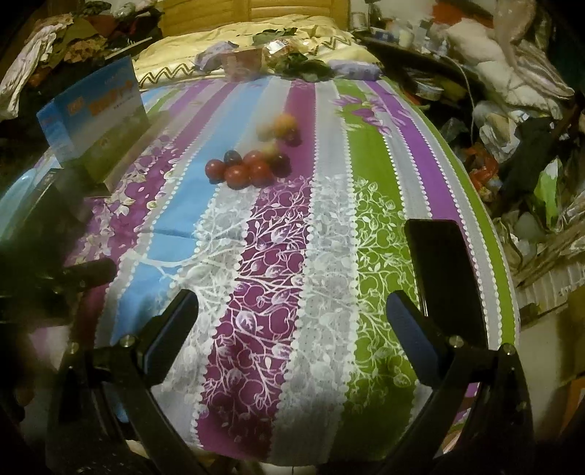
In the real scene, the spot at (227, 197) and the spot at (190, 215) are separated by 5.0 centimetres, point to point.
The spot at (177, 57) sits 65.7 centimetres from the camera.
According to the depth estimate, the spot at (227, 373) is 14.7 centimetres from the camera.
